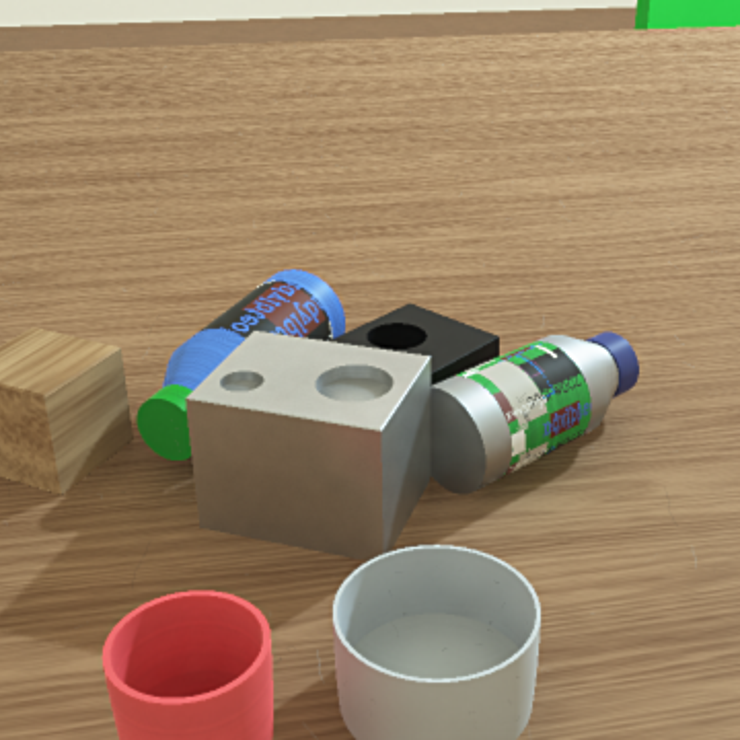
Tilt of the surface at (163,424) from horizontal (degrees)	90
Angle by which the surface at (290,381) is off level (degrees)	0
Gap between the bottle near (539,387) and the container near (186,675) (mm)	141
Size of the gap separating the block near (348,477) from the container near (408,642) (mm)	40
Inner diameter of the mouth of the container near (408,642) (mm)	63
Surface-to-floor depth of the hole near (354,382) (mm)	6
